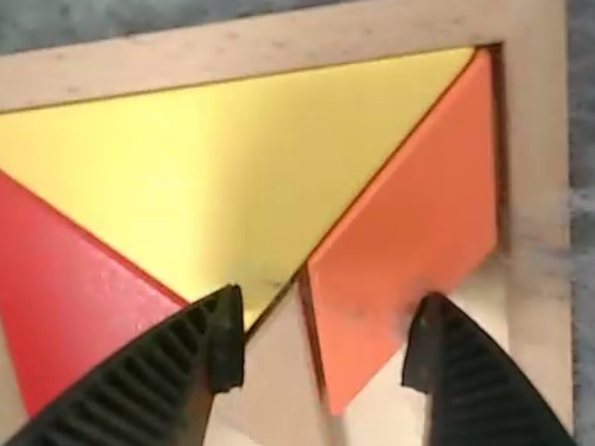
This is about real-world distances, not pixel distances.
straight-line distance point (413, 98) to point (188, 196) ... 45 mm
estimated 3D distance, point (162, 337) to point (181, 414) ... 17 mm
sensor-to-point (188, 196) distance ... 123 mm
depth reading for point (13, 236) ... 128 mm
point (385, 96) distance from lens ... 114 mm
which farther point (181, 414) vs point (413, 98) ... point (413, 98)
point (407, 117) depth estimate ... 115 mm
